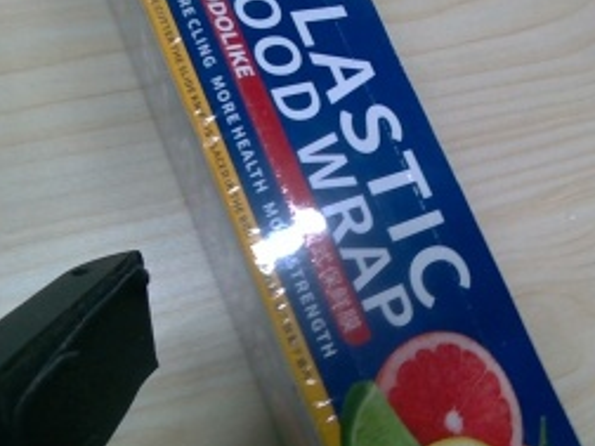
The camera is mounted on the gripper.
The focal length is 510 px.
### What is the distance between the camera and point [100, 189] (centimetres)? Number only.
15.0

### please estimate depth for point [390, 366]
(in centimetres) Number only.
9.5

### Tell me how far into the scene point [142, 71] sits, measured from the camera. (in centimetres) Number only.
14.8

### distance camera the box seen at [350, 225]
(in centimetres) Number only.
10.1

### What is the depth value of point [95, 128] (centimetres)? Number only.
15.5

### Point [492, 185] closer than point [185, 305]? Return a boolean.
false

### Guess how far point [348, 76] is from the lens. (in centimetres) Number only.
11.1

